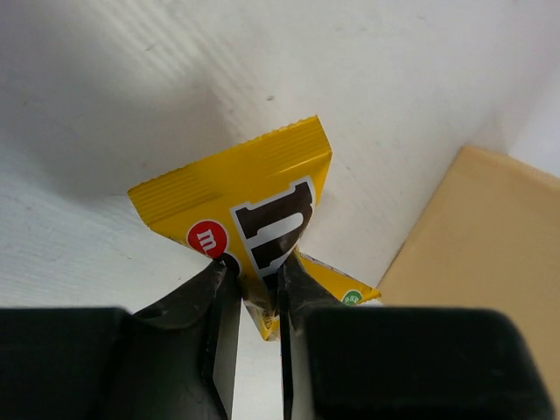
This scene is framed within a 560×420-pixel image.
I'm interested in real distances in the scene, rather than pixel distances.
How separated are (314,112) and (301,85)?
1.7 cm

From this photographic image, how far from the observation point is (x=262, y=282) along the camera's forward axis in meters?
0.123

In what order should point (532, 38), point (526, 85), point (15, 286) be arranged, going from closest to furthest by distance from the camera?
1. point (15, 286)
2. point (532, 38)
3. point (526, 85)

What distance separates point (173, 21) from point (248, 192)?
0.068m

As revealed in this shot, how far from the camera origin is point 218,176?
10.1 centimetres

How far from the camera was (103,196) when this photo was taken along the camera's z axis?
0.459 ft

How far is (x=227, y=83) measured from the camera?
14.0 centimetres

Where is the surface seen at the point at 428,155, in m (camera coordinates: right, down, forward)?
(0.107, -0.040, 0.236)

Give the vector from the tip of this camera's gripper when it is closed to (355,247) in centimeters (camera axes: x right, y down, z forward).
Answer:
(6.6, 0.8, 10.5)

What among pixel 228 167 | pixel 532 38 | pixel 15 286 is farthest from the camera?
pixel 532 38

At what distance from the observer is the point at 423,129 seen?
218 millimetres

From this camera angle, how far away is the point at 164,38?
12.0cm

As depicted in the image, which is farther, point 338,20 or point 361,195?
point 361,195

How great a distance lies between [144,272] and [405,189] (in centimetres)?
18.1

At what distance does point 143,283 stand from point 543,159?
383 mm

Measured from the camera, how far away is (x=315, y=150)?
0.102 meters

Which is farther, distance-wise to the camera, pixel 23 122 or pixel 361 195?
pixel 361 195

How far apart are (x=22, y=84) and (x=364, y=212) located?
0.641 feet

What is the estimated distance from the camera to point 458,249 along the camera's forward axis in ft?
0.856

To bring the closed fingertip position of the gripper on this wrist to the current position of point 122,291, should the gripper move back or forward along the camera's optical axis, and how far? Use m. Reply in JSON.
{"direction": "forward", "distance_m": 0.022}

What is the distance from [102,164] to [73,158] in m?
0.010

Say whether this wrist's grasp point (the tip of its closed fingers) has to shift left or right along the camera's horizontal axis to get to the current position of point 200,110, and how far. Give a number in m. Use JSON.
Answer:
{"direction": "left", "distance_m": 0.024}

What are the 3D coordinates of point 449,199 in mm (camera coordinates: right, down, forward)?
(138, -11, 268)

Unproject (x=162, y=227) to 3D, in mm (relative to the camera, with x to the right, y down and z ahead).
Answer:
(-33, 4, 101)

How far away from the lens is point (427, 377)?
0.097 ft

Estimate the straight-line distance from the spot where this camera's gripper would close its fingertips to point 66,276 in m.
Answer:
0.087

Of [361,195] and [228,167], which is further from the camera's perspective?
[361,195]
